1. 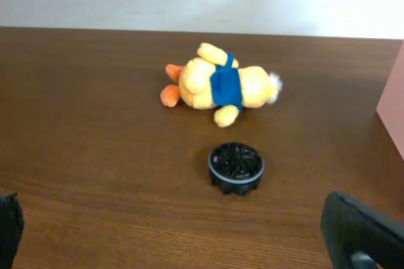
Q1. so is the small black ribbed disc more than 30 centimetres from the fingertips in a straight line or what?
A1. No

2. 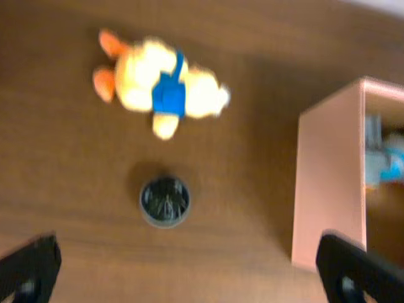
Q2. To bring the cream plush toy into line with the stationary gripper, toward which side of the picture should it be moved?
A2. Right

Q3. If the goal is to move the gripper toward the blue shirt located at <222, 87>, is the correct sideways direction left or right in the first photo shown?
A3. Right

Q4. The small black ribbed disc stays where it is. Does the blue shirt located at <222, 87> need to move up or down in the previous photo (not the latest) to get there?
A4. Down

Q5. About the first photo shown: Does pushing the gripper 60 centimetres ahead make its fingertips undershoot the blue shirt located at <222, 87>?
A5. No

